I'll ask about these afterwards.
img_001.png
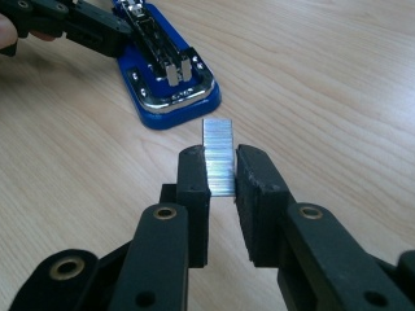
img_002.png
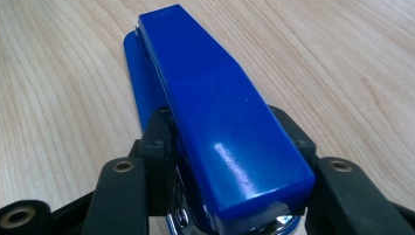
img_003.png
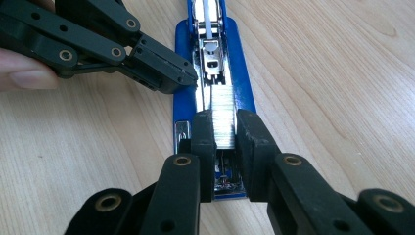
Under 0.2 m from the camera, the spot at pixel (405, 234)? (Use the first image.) Yes
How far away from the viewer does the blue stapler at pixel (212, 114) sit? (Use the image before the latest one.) 0.080 m or so.
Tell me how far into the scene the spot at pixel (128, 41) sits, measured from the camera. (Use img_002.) Estimated at 0.160 m.
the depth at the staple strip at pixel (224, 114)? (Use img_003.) Roughly 0.097 m from the viewpoint.
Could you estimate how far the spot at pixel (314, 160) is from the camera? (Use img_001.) 0.173 m or so.
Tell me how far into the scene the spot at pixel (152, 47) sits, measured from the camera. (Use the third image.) Depth: 0.116 m.
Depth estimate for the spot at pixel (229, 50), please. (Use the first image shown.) Around 0.231 m.
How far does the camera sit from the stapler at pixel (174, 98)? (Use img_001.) Somewhere near 0.180 m.
